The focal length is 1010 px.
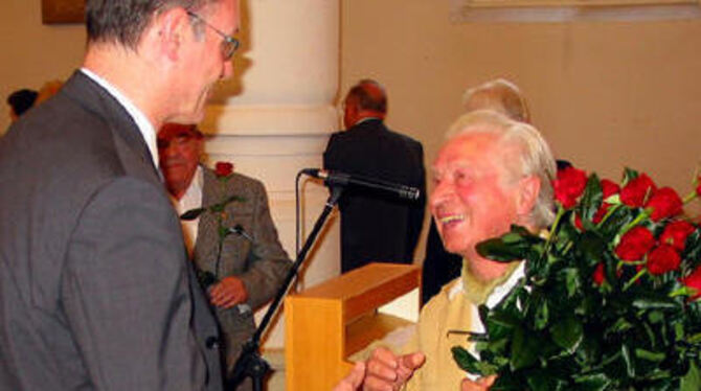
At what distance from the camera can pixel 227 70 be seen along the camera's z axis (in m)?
2.00

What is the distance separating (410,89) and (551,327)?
668 cm

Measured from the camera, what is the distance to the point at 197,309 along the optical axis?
185 cm

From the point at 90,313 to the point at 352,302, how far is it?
1391 mm

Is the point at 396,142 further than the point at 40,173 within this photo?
Yes

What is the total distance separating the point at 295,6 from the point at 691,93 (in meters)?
4.60

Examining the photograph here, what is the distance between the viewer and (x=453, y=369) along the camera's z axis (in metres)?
2.62

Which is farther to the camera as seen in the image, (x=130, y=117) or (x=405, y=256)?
(x=405, y=256)

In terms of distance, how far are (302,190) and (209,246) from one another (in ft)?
2.49

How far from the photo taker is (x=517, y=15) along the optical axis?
26.8ft

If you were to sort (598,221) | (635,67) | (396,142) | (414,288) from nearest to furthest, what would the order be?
(598,221) → (414,288) → (396,142) → (635,67)

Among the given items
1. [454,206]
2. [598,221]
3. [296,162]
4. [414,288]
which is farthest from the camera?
[296,162]

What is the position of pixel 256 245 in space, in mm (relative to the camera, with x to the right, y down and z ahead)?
(-366, 194, 3941)

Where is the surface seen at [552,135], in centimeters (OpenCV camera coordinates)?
(164, -49, 818)

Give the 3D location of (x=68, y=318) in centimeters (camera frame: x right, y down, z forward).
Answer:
(-44, 19, 158)

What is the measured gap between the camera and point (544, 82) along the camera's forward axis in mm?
8148

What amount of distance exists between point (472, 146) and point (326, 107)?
186 centimetres

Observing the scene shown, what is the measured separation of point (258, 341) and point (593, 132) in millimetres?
5834

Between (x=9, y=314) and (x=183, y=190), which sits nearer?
(x=9, y=314)

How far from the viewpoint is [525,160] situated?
2.63 m

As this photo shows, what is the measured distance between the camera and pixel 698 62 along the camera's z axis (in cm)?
787

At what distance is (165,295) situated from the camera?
1587mm

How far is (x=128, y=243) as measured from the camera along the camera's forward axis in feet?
5.07
